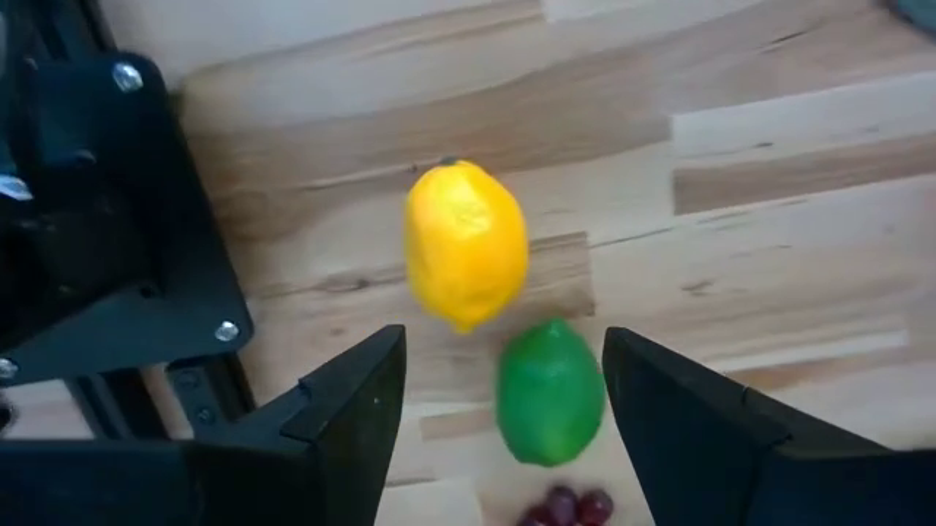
Considering the gripper fingers open to 80 millimeters, is the small yellow toy lemon too wide to fit between them? Write 1 for yes and 0 for no. 0
Judging by the image, which way, down or up, should the dark purple round vegetable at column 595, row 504 go to reach the small yellow toy lemon? Up.
Say whether the small yellow toy lemon appears up or down from the green fruit at column 550, row 385 in the image. Up.
Does sliding the dark purple round vegetable across to the small yellow toy lemon bring it closer to the camera or take it farther from the camera? Closer.
